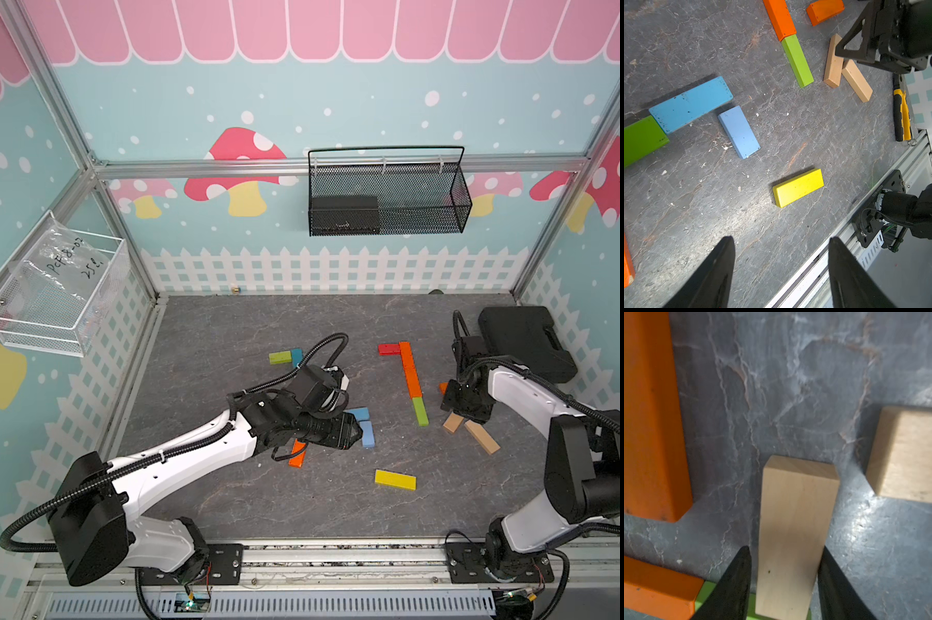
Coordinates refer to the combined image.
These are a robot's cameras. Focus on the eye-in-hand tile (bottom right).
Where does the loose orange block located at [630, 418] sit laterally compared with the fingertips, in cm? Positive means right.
-6.7
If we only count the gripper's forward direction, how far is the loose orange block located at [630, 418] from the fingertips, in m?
0.011
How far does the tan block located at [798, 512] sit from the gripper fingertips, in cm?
3.9
